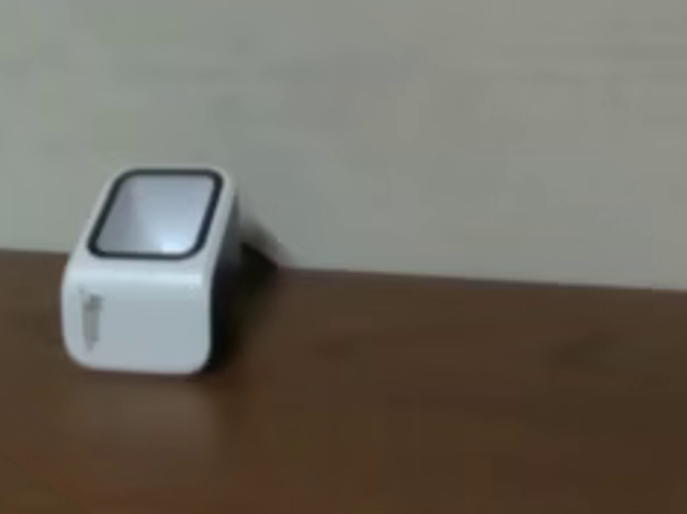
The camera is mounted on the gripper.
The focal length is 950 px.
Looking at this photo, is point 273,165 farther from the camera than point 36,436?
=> yes
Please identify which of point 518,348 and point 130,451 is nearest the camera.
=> point 130,451
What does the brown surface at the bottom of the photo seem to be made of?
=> Wood or a wood-look material
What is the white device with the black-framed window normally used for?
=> It looks like a desktop scanner, which is normally used to read barcodes or QR codes.
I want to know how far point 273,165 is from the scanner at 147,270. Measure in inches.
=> 6.0
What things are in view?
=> A white and black desktop scanner, a brown tabletop and a pale wall.
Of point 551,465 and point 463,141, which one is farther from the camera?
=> point 463,141
